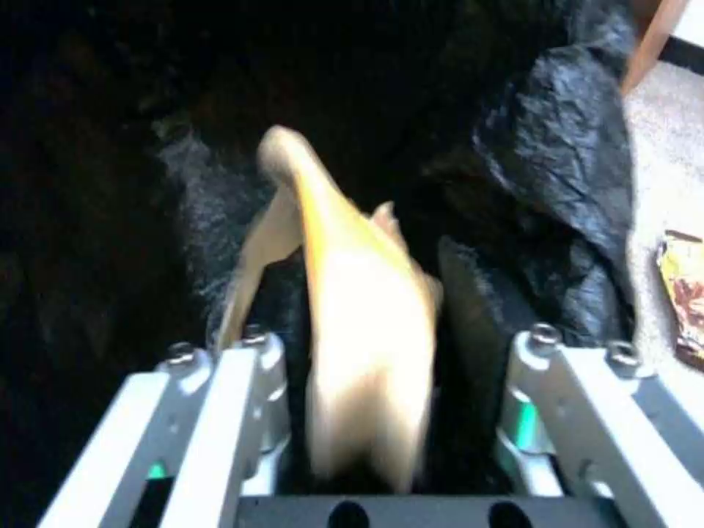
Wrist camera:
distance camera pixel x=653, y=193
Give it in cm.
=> 64.4 cm.
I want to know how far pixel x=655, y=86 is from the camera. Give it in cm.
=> 90.4 cm.
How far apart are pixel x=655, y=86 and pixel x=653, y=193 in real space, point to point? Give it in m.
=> 0.422 m.
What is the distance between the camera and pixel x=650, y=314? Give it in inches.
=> 19.0 in.
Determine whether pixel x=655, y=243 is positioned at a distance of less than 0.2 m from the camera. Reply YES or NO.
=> NO.
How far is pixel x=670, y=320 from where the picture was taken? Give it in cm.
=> 48.1 cm.
